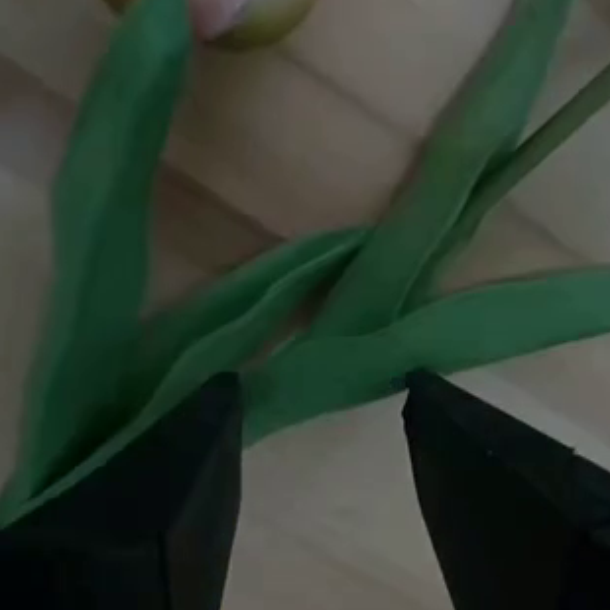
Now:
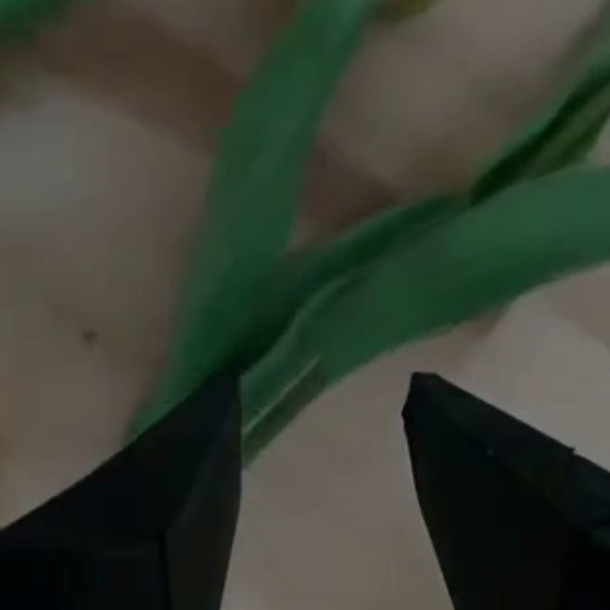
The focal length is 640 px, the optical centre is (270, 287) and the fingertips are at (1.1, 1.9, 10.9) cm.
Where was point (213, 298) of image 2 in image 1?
[61, 365]
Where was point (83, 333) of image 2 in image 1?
out of view
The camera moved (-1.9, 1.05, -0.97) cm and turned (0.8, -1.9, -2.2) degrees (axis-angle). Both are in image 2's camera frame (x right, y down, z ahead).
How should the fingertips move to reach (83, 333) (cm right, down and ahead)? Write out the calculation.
Same point in image 1: out of view, so can't triangulate
Depth by eye ≈ 12.7 cm
Right of the camera = (x − centre x) × depth ÷ focal length = (83 − 270) × 12.7 ÷ 640 = -3.7 cm
Down from the camera = (y − centre y) × depth ÷ focal length = (333 − 287) × 12.7 ÷ 640 = 0.9 cm
Offset = (right, down, depth) − fingertips = (-3.7, 0.9, 12.7) − (1.1, 1.9, 10.9) = (-4.8, -1.0, 1.8) cm
Would the fingertips close on that exact spot? no
